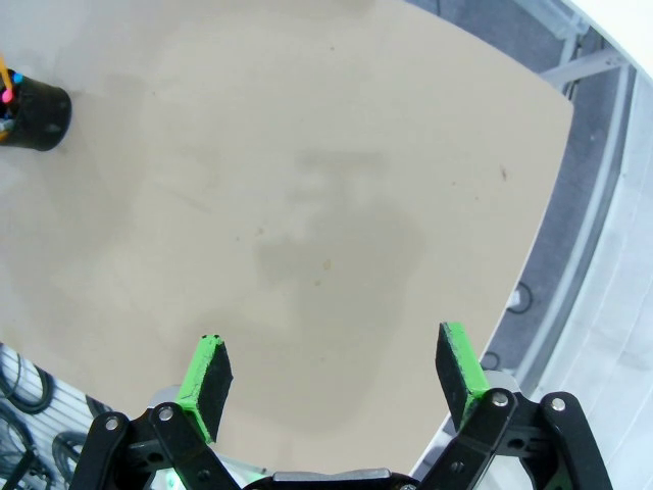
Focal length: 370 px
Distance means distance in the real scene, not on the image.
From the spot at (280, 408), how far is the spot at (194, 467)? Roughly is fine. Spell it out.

Thirty-eight centimetres.

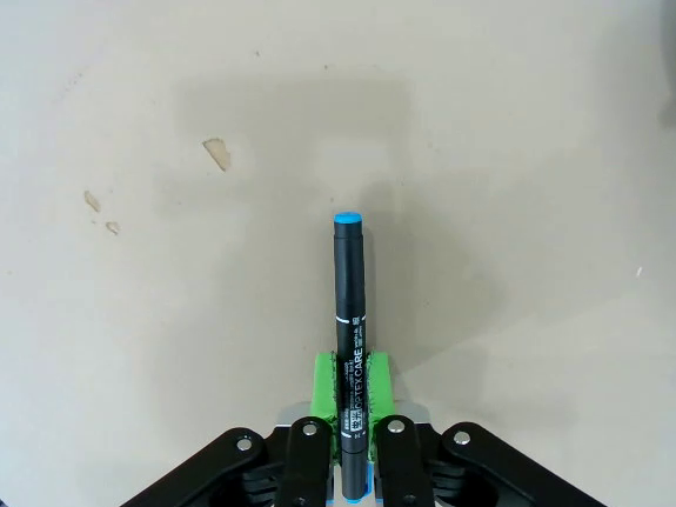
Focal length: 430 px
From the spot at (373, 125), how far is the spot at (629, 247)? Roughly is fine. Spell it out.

Eleven centimetres.

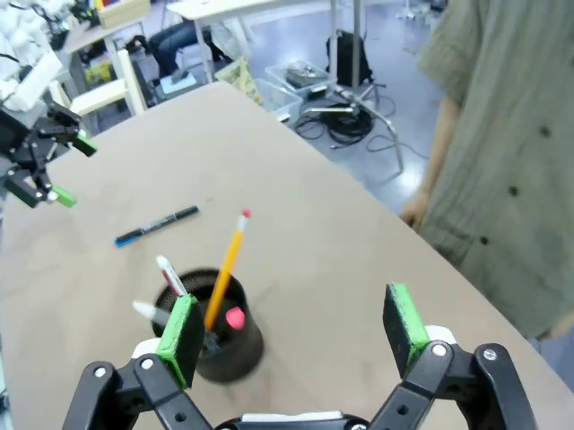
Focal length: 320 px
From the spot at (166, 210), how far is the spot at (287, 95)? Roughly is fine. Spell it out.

One hundred seventy-five centimetres.

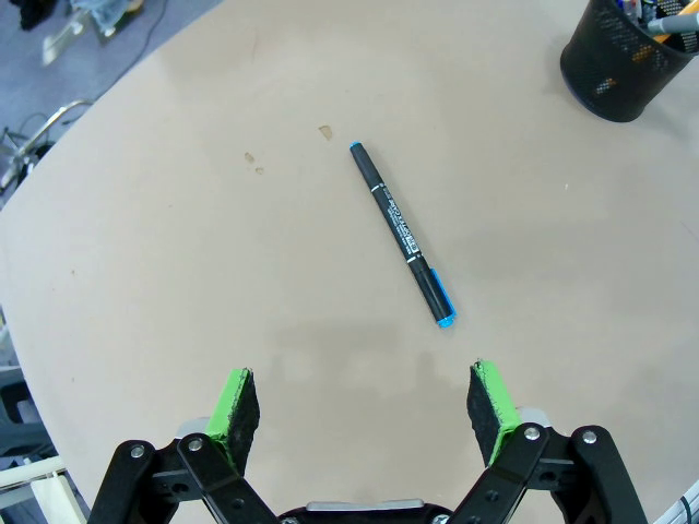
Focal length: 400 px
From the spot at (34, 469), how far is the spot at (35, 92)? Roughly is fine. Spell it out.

One hundred eighty-nine centimetres.

